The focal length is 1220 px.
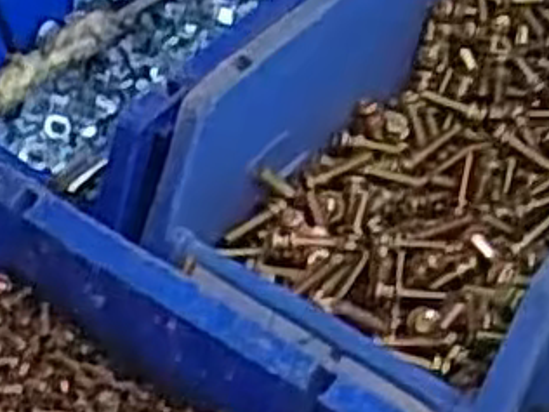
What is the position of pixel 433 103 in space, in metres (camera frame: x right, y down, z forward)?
(0.052, -0.034, 0.395)

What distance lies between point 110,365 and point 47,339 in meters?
0.02

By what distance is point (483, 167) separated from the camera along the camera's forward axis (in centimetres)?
37.6

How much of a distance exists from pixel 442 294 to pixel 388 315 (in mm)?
17

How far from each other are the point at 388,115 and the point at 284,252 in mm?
63

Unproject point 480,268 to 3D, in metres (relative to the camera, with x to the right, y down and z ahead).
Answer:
(0.061, 0.019, 0.358)

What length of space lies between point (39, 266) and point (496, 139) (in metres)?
0.15

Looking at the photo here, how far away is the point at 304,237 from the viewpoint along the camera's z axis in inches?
14.29

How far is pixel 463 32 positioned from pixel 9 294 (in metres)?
0.17

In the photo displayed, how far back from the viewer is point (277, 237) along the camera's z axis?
36.1 centimetres

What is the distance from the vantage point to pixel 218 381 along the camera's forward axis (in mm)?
338

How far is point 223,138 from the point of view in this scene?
0.35 meters

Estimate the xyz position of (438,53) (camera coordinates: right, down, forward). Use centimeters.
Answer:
(5.5, -5.1, 40.5)

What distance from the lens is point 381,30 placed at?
1.254ft

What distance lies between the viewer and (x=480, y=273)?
357mm

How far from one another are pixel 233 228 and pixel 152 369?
0.05m

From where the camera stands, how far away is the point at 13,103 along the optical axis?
40.3cm

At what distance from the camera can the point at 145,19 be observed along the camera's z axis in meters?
0.42
